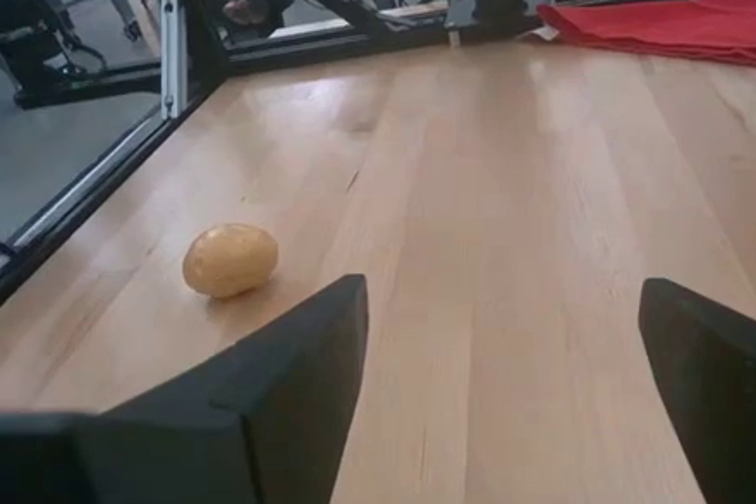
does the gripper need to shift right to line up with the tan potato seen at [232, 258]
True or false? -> false
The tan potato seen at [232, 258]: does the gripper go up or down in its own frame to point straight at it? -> down
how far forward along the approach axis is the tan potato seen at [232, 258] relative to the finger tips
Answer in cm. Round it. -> 20 centimeters
